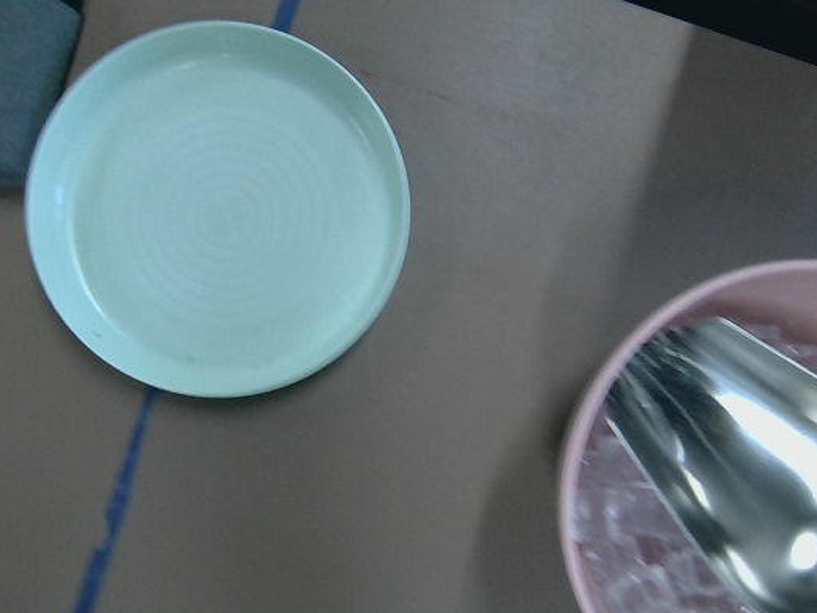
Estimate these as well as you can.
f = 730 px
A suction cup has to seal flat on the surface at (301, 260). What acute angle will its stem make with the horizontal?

89 degrees

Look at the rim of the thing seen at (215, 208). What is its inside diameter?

7.0 in

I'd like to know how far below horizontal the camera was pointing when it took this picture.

84 degrees

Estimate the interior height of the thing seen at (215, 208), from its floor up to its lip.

0.5 in

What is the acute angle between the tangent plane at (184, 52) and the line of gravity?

56 degrees

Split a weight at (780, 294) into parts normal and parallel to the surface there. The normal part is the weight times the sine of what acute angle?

20 degrees

